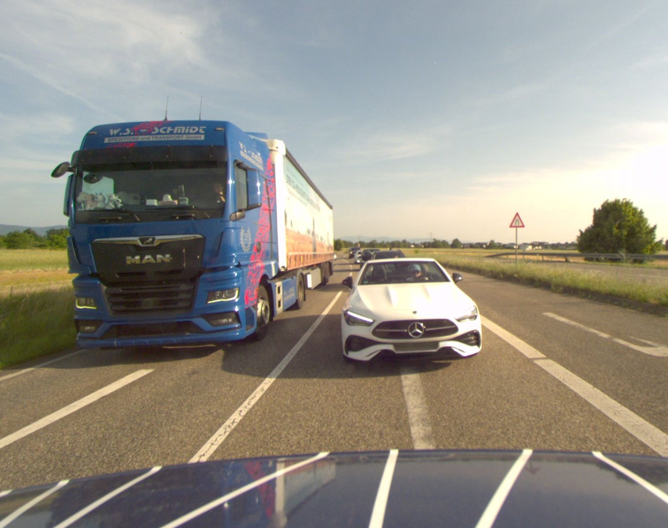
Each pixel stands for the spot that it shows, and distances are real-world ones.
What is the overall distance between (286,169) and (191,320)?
4.62 m

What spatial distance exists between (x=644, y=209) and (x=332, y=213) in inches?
1053

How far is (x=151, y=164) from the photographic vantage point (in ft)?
20.2

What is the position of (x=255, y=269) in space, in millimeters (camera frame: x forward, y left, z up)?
(7014, 1280, -91)

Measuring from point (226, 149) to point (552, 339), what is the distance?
6.18 meters

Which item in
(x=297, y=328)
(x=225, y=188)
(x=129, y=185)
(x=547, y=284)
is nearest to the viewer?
(x=225, y=188)

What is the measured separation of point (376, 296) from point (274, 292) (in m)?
2.89

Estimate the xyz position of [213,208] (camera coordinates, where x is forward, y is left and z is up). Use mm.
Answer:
(6652, 1864, 893)

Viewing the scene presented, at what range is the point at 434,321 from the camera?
4.71m

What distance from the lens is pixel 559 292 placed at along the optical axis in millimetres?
11443

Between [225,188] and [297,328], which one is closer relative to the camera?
[225,188]

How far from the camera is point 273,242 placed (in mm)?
8339

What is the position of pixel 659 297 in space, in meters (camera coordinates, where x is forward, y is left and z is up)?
(8.12, -7.55, -0.79)

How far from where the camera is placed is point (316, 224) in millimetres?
14906

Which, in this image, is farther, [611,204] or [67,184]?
[611,204]

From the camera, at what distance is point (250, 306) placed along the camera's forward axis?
6629 millimetres

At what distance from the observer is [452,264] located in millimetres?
28377

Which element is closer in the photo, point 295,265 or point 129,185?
point 129,185

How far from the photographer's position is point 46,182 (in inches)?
236

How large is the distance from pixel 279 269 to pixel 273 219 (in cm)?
107

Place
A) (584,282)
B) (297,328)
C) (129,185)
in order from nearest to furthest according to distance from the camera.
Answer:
(129,185)
(297,328)
(584,282)

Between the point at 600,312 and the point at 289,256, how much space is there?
7.47 m

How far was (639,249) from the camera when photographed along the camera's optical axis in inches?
1095
